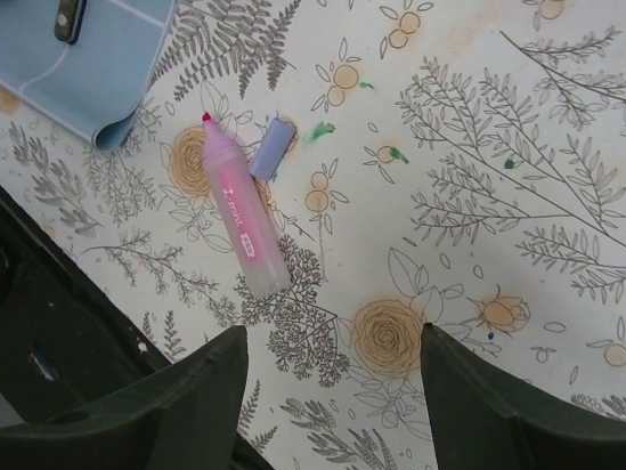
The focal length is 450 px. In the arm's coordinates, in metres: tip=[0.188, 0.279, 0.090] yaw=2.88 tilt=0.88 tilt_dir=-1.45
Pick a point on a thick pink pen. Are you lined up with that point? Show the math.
Thick pink pen: at (250, 228)
Where the gripper would land if lowered straight down: (399, 307)
Error right in the image: about -0.073 m
Error up in the image: about 0.038 m
Image right, in the arm's axes = (cos(yaw), sin(yaw)) = (cos(2.88), sin(2.88)) = (-0.966, 0.259)
Image up, in the arm's axes = (-sin(yaw), cos(yaw)) = (-0.259, -0.966)
Move = error right * image right + error up * image up = -0.073 * (-0.966, 0.259) + 0.038 * (-0.259, -0.966) = (0.061, -0.056) m
Goal = tip + move = (0.188, 0.279) + (0.061, -0.056) = (0.249, 0.223) m
Distance to move = sqrt(0.061^2 + (-0.056)^2) = 0.083 m
Lined up (within 0.02 m)? 0.083 >= 0.02, so no
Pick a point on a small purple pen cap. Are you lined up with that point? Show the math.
Small purple pen cap: at (281, 134)
Where the gripper would land if lowered straight down: (399, 307)
Error right in the image: about -0.058 m
Error up in the image: about 0.086 m
Image right, in the arm's axes = (cos(yaw), sin(yaw)) = (cos(2.88), sin(2.88)) = (-0.966, 0.259)
Image up, in the arm's axes = (-sin(yaw), cos(yaw)) = (-0.259, -0.966)
Move = error right * image right + error up * image up = -0.058 * (-0.966, 0.259) + 0.086 * (-0.259, -0.966) = (0.034, -0.098) m
Goal = tip + move = (0.188, 0.279) + (0.034, -0.098) = (0.222, 0.181) m
Distance to move = sqrt(0.034^2 + (-0.098)^2) = 0.104 m
Lined up (within 0.02 m)? 0.104 >= 0.02, so no
